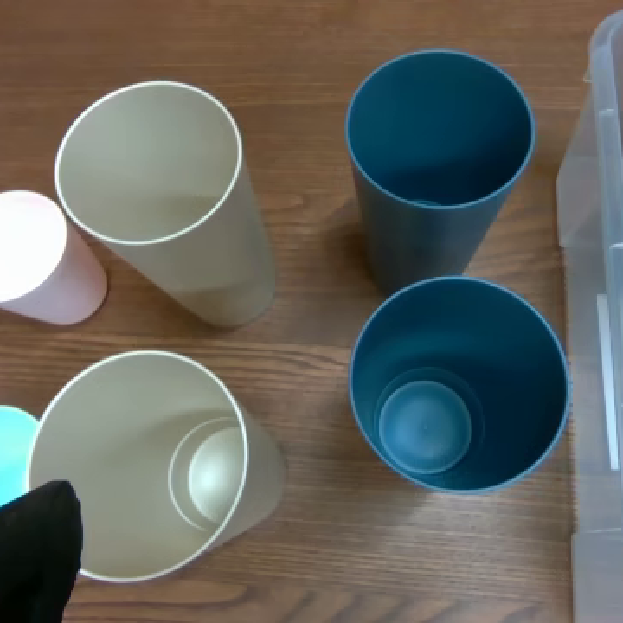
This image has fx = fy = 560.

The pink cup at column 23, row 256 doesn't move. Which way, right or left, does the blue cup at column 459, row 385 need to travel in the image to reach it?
left
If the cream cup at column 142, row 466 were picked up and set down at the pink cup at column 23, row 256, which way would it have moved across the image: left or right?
left
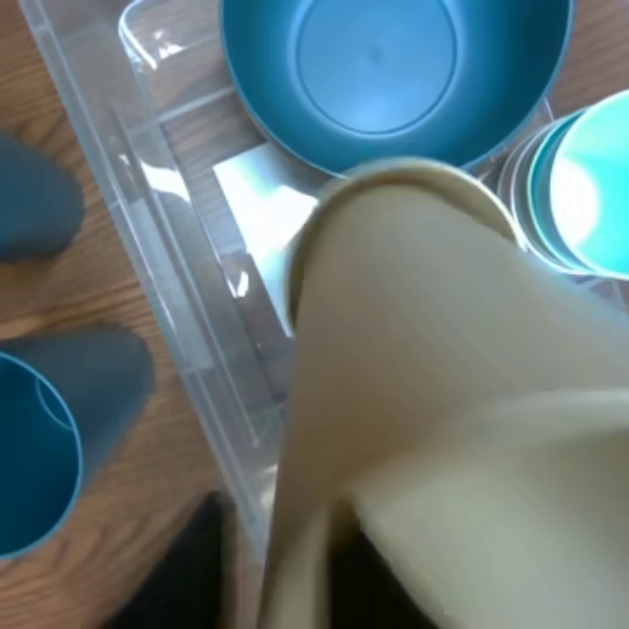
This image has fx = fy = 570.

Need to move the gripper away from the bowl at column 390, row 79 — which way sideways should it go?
left
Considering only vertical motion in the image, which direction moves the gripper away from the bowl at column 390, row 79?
down
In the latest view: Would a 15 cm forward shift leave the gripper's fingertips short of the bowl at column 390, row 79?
yes
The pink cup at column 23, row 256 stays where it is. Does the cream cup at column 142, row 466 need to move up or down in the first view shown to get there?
up
